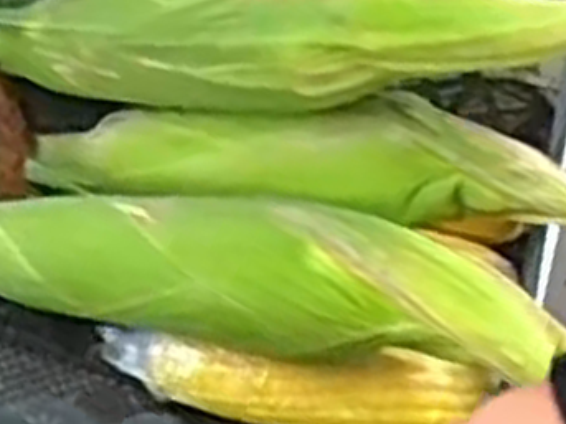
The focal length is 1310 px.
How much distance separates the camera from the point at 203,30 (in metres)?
0.671

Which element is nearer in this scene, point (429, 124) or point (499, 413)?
point (499, 413)

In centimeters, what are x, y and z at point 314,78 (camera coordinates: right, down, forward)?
(1.6, -6.8, 65.9)

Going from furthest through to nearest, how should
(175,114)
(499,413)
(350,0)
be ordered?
(175,114) → (350,0) → (499,413)

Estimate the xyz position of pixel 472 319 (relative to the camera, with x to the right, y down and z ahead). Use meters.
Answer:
(0.092, 0.052, 0.637)

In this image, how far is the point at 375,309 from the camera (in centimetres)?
64.4

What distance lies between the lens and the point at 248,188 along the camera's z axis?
0.709 m

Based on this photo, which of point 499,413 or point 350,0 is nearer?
point 499,413

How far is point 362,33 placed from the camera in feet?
2.121

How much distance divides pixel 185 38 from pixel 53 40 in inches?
3.47

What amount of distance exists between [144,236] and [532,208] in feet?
0.662

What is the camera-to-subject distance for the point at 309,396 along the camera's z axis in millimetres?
707

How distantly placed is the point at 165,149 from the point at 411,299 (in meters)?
0.166

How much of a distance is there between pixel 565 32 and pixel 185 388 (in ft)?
0.904

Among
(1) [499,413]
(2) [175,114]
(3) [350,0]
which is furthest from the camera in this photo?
(2) [175,114]

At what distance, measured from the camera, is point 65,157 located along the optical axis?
2.449 feet

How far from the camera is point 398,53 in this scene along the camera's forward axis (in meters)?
0.647

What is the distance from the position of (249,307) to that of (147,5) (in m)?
0.170

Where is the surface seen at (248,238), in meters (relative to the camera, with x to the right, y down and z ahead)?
(-0.018, 0.013, 0.665)

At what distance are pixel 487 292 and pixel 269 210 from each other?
120mm

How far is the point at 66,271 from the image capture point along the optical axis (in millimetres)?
676

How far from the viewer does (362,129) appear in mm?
693

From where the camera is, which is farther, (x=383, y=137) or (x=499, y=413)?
(x=383, y=137)
